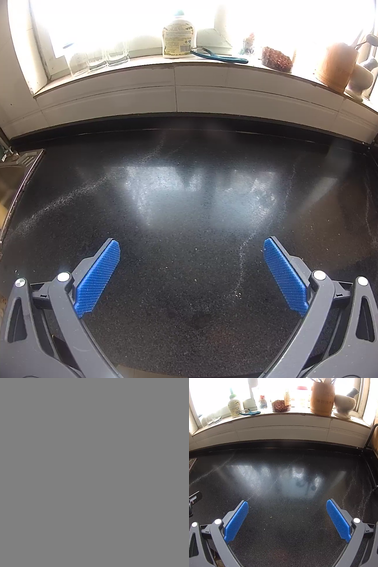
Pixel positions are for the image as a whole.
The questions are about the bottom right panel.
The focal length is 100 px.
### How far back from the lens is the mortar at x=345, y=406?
24.9 centimetres

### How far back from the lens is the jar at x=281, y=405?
32.0 centimetres

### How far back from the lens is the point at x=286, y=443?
43.8 centimetres

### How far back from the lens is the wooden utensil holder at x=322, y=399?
24.8 centimetres

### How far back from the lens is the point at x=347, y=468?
35.5 centimetres

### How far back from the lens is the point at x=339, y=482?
32.0 centimetres

